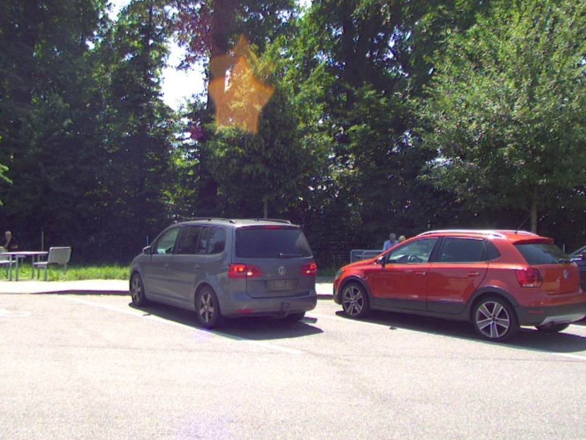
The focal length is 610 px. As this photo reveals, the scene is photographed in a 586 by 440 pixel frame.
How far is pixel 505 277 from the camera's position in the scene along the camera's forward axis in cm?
877

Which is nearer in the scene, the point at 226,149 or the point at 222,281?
the point at 222,281

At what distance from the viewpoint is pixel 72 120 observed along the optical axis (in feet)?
84.6

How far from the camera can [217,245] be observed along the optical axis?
931cm

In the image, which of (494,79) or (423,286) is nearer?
(423,286)

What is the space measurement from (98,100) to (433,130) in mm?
14768

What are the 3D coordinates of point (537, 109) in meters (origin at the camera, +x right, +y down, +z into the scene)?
(6.30, -2.79, 17.33)

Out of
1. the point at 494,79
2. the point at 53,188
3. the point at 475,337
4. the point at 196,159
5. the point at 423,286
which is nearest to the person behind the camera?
the point at 475,337

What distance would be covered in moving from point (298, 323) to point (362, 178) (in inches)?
628

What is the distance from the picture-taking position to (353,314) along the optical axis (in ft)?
34.8

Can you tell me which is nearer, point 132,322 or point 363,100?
point 132,322

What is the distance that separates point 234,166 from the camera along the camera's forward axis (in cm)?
1783

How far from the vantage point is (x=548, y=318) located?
27.7 ft

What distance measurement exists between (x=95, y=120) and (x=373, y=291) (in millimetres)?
20642

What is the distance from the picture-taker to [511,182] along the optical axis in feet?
61.3

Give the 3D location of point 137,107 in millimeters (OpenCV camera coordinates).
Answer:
(-6753, -4706, 25821)

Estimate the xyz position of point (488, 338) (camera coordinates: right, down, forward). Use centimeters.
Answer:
(259, 155, 878)

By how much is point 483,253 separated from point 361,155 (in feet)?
62.8

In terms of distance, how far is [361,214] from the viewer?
26341 mm

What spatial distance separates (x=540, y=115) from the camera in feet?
57.5

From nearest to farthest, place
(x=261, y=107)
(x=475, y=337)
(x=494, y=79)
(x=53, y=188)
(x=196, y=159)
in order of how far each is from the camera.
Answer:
(x=475, y=337) → (x=261, y=107) → (x=494, y=79) → (x=53, y=188) → (x=196, y=159)

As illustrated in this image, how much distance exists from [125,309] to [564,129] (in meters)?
12.7

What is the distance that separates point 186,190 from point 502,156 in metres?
16.7
